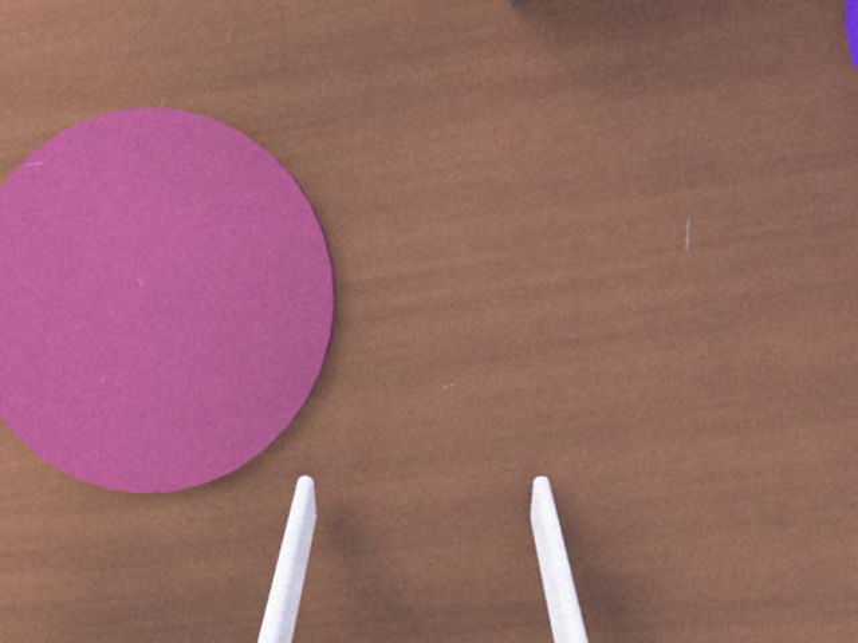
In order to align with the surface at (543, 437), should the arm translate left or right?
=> right
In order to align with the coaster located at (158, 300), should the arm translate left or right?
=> left
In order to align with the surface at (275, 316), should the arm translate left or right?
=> left
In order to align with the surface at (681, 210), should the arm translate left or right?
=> right
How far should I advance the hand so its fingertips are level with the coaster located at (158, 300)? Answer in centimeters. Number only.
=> 2.8
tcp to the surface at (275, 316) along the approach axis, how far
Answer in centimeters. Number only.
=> 2.3
